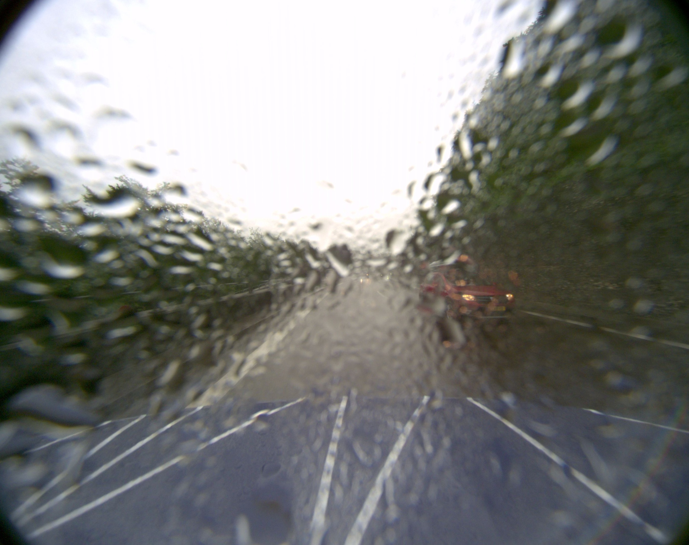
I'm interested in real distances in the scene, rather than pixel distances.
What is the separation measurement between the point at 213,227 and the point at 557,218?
41.3m

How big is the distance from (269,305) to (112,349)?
21.8ft

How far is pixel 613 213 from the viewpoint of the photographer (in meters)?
7.75

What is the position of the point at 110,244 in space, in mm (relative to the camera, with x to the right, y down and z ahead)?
(-25823, -3374, 26503)

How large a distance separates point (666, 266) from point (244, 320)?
11.5 metres

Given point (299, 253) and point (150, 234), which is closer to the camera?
point (150, 234)

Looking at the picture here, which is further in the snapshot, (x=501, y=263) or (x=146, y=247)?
(x=146, y=247)

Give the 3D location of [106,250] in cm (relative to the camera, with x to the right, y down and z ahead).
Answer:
(-2378, -244, 2404)

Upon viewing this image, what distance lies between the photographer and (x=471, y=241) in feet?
56.4

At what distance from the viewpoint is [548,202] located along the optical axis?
10.7 meters

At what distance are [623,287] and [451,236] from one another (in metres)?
15.1

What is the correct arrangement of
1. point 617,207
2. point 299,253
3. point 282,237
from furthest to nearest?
point 299,253 → point 282,237 → point 617,207

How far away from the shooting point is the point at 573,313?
763cm

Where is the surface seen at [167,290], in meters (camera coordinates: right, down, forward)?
(-20.14, 1.68, 27.31)

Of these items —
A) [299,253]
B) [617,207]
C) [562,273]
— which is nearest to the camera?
[617,207]

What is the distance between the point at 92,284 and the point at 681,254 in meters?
26.2

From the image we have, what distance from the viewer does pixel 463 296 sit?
8275 millimetres

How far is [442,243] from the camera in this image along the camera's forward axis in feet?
76.9

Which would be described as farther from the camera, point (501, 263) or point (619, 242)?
point (501, 263)

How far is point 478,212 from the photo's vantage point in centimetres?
1759

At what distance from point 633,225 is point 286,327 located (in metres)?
10.7

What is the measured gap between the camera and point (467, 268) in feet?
54.6

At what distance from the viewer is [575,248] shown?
8.77 metres
